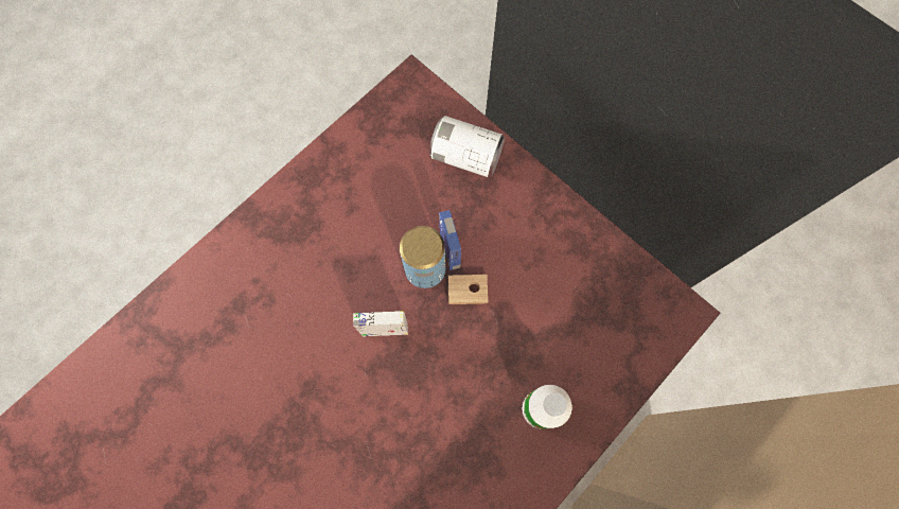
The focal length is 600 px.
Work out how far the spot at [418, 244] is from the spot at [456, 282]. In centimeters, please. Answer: 12 centimetres
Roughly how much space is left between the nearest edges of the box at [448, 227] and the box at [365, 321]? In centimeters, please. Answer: 11 centimetres
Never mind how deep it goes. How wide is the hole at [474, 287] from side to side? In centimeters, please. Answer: 2 centimetres
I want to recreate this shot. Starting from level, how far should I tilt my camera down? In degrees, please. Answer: 73°
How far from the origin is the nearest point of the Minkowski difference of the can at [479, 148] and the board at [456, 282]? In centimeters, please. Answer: 16 centimetres
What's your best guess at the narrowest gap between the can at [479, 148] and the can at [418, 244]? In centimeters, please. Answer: 14 centimetres
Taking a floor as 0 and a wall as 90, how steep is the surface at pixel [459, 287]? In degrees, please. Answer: 0°
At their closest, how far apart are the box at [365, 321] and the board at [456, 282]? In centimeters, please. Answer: 7 centimetres
